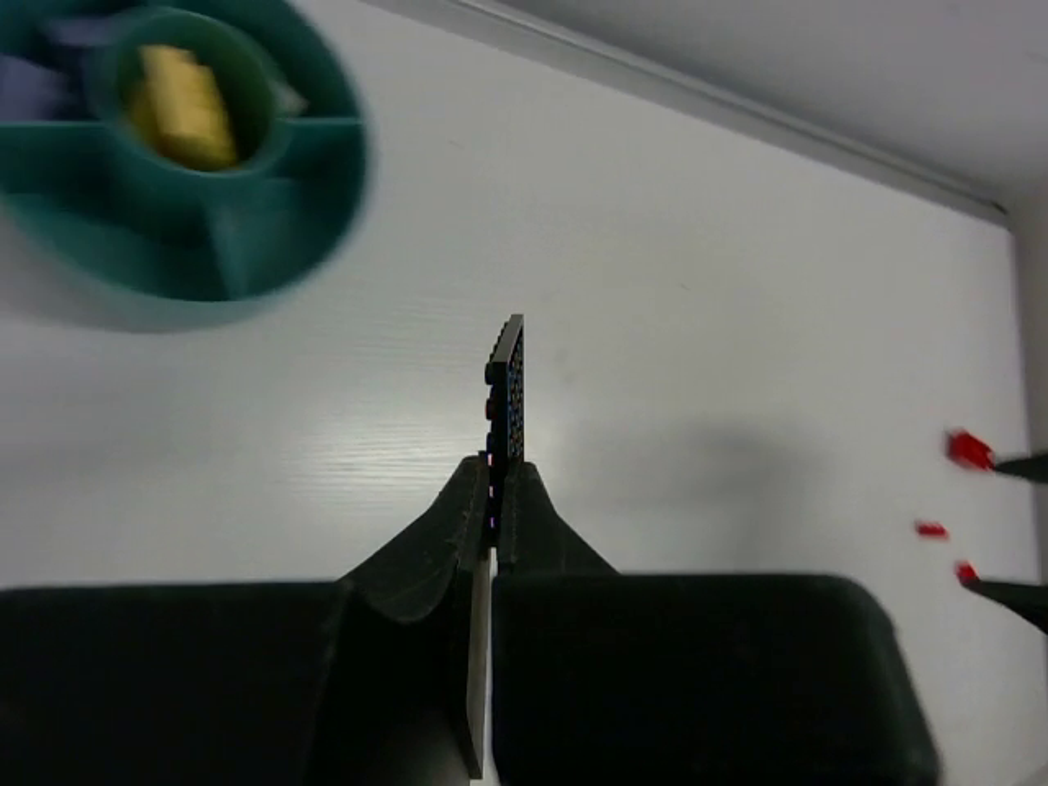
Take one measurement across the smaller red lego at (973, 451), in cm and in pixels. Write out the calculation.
Physical span ≈ 5.2 cm
Opposite edges: (947, 451), (991, 451)
Apparent span = 991 − 947 = 44 px
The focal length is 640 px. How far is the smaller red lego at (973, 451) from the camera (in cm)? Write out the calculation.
Depth = focal length × physical span ÷ apparent span = 640 × 5.2 ÷ 44 = 75.6 cm
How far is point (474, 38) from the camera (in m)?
0.449
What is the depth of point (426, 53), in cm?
41.8
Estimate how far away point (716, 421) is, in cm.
53.0
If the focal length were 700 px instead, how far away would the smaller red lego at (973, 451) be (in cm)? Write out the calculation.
Depth = focal length × physical span ÷ apparent span = 700 × 5.2 ÷ 44 = 82.7 cm
